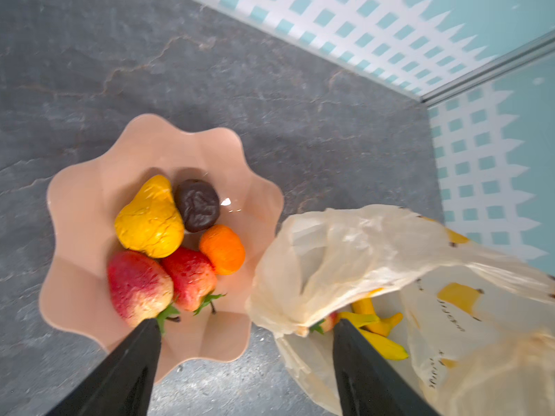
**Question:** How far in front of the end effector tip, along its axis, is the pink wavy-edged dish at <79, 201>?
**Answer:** 13.5 centimeters

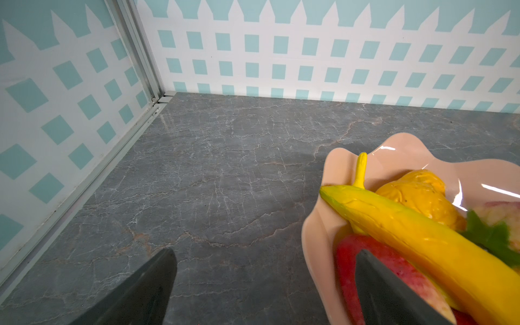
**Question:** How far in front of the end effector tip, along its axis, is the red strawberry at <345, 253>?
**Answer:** 3.4 centimeters

